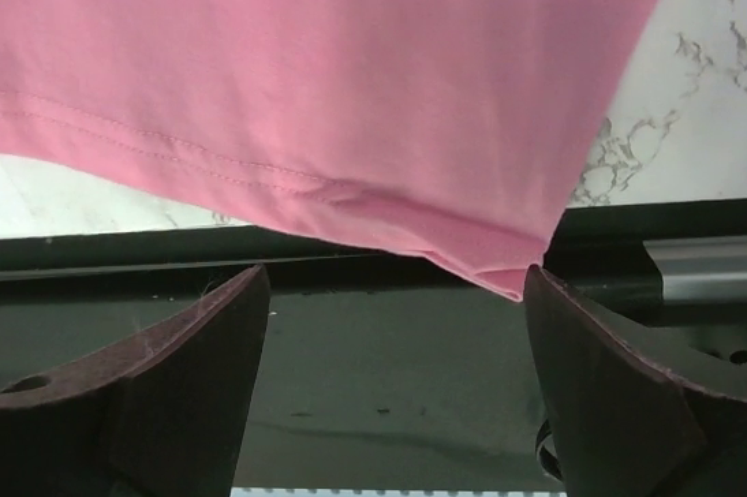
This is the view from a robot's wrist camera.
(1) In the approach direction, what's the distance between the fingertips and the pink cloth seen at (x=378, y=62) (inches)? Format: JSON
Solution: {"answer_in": 1.6}
